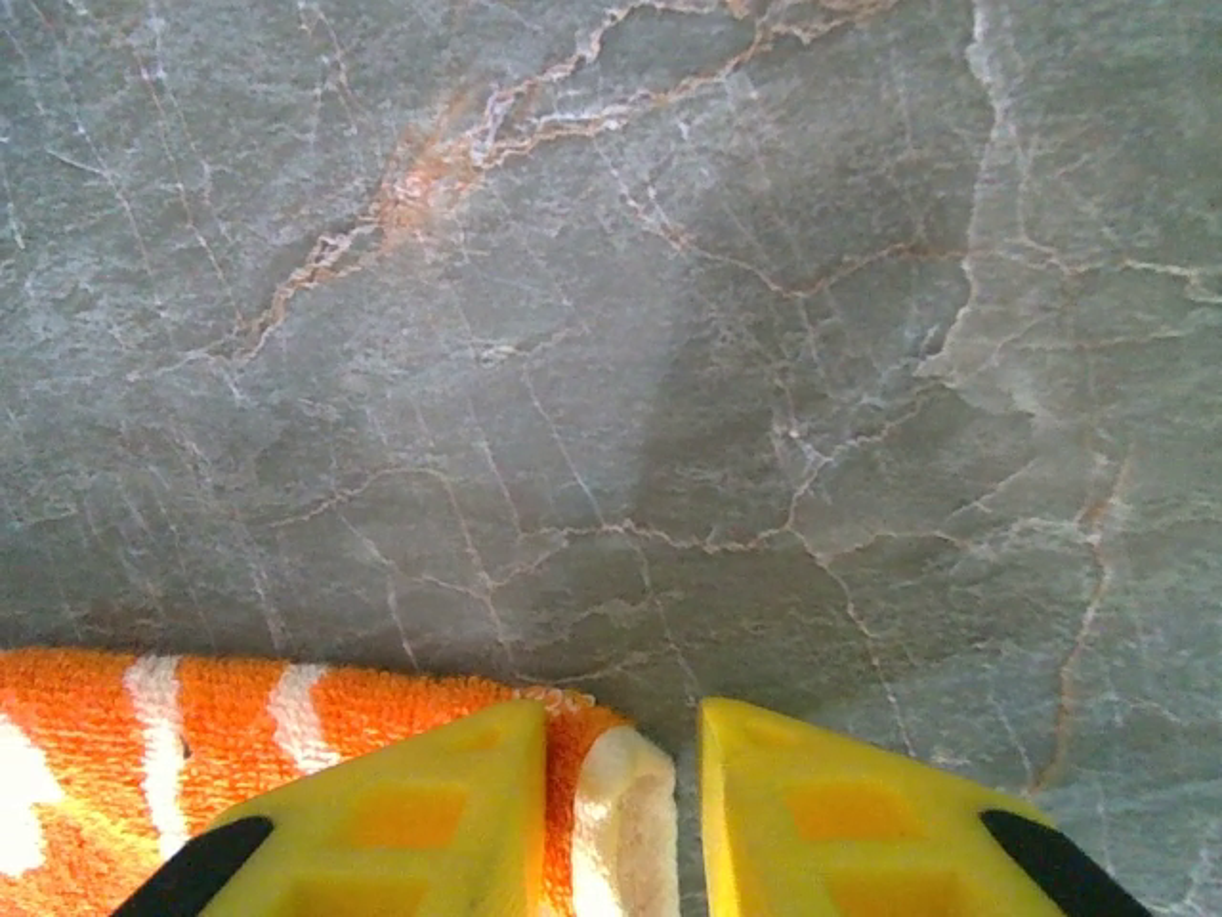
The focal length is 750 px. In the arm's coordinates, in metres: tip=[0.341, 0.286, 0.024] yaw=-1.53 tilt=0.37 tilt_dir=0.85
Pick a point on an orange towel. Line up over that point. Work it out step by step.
Orange towel: at (125, 749)
Where the gripper would land: (621, 733)
Offset right in the image ≈ -0.070 m
Offset up in the image ≈ -0.008 m
Image right, in the arm's axes = (cos(yaw), sin(yaw)) = (cos(-1.53), sin(-1.53)) = (0.041, -0.999)
Image up, in the arm's axes = (-sin(yaw), cos(yaw)) = (0.999, 0.041)
Move = offset right × image right + offset up × image up = -0.070 × (0.041, -0.999) + (-0.008) × (0.999, 0.041) = (-0.011, 0.070) m
Goal = tip + move = (0.341, 0.286) + (-0.011, 0.070) = (0.330, 0.356) m
Length of the move = √((-0.011)² + 0.070²) = 0.071 m
Lined up before the move (within 0.02 m)? 0.071 ≥ 0.02, so no
